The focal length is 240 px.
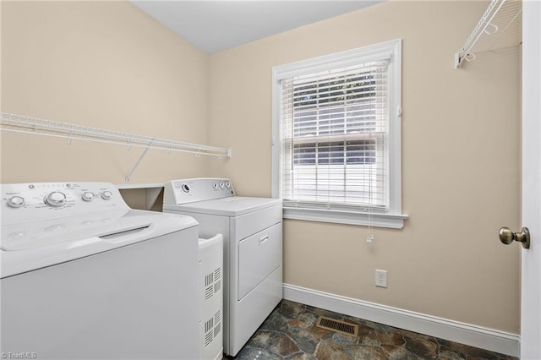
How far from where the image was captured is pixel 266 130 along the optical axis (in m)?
2.22

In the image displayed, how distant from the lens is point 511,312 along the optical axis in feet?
4.86

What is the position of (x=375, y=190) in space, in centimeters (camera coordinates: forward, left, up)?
(185, -82, -8)

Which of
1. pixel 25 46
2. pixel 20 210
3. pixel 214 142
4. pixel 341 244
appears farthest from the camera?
pixel 214 142

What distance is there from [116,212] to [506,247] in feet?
7.59

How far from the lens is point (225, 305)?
1.50 m

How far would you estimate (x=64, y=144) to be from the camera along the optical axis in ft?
4.70

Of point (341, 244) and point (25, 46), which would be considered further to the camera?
point (341, 244)

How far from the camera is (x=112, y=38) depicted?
5.46 feet

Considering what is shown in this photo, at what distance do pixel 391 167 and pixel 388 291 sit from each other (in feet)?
3.07

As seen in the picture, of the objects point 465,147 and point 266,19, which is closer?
point 465,147

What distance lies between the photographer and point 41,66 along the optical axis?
1332mm

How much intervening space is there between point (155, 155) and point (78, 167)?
562mm

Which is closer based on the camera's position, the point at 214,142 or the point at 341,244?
the point at 341,244

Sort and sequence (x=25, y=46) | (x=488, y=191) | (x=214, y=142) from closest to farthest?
1. (x=25, y=46)
2. (x=488, y=191)
3. (x=214, y=142)

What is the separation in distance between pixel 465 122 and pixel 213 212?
1.75m

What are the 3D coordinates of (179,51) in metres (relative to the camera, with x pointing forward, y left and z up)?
(2.20, 0.84, 1.19)

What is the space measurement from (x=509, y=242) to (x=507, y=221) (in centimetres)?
106

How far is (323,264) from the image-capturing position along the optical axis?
6.62ft

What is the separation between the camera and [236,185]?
2387 mm

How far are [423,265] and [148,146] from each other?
7.11 feet

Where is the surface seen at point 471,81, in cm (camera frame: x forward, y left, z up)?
(154, -130, 64)

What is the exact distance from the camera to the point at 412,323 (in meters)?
1.71
